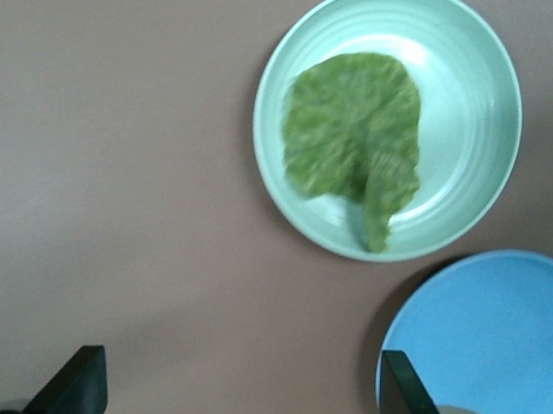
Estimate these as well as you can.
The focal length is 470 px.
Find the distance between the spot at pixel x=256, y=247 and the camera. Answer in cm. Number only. 36.4
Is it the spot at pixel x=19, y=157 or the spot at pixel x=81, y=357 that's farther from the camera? spot at pixel x=19, y=157
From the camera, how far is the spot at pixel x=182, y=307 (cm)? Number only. 36.4
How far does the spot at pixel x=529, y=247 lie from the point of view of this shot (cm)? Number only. 38.7
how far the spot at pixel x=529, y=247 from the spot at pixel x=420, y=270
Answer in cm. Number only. 9.5
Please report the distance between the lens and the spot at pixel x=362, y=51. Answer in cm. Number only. 34.0
